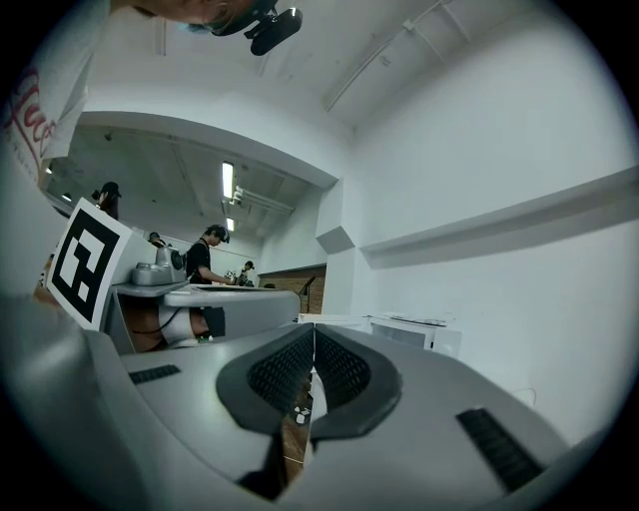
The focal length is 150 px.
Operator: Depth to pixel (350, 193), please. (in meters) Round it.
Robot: approx. 1.26 meters
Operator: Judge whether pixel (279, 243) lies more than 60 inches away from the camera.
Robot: yes
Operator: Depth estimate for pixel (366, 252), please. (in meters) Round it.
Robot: approx. 1.21 meters
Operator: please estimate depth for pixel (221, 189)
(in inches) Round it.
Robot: approx. 142 inches
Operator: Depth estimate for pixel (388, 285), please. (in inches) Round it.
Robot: approx. 40 inches
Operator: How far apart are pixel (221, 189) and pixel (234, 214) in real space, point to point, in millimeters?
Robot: approx. 803 millimeters
